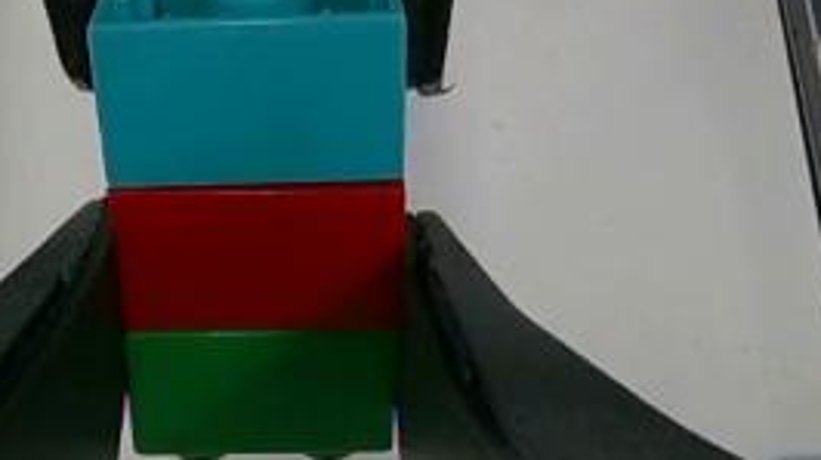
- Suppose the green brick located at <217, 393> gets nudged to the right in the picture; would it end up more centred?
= yes
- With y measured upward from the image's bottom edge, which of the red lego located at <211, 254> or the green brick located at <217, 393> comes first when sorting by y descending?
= the red lego
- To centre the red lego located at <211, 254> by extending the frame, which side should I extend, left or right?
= left
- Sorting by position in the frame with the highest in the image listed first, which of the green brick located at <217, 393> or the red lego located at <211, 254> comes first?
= the red lego
